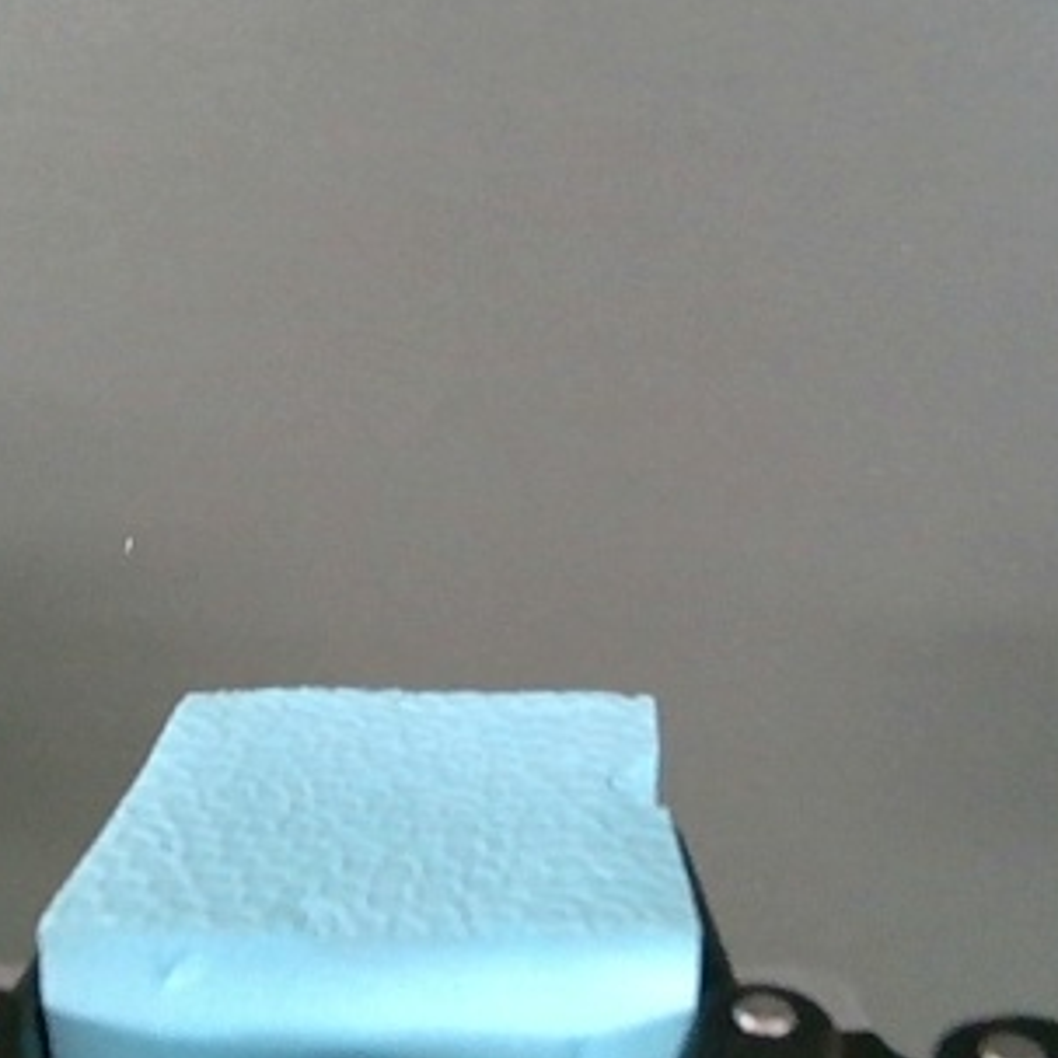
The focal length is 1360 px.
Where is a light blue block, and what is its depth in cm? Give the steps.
Position in the image: (371, 948)
Opposite edges: (43, 979), (696, 979)
Apparent size = 696 - 43 = 653 px
Physical size ≈ 5.4 cm
Depth = focal length · physical size / apparent size = 1360 · 5.4 / 653 = 11.2 cm
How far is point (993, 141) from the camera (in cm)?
46.4
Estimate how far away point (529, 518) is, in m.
0.505
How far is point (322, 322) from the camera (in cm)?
49.6
